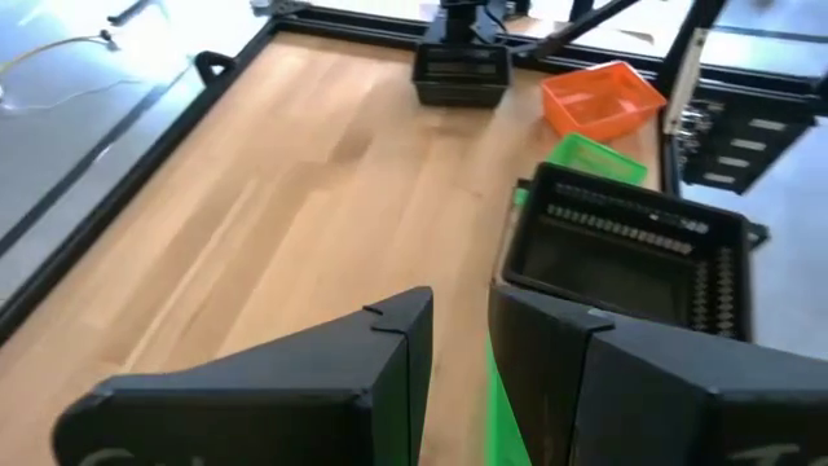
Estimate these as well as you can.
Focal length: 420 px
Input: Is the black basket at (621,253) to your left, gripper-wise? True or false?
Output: False
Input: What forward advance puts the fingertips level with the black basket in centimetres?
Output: About 25.5 centimeters
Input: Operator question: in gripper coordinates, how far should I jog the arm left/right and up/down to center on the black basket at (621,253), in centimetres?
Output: Right: 17.5 centimeters, down: 8.8 centimeters
